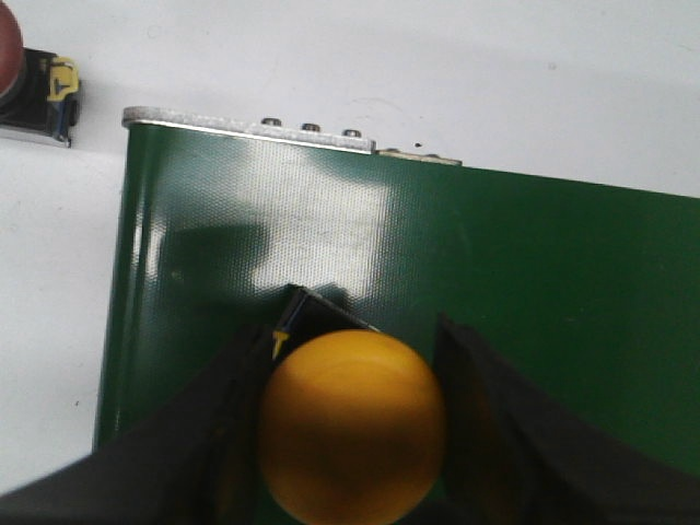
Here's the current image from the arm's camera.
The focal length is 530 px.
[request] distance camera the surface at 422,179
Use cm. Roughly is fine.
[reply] roughly 19 centimeters
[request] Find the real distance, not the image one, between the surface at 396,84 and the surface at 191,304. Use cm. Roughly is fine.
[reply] roughly 15 centimeters
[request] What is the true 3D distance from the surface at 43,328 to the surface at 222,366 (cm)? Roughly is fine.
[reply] roughly 16 centimeters
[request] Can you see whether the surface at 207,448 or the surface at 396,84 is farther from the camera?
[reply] the surface at 396,84
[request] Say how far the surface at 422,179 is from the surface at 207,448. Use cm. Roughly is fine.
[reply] roughly 13 centimeters
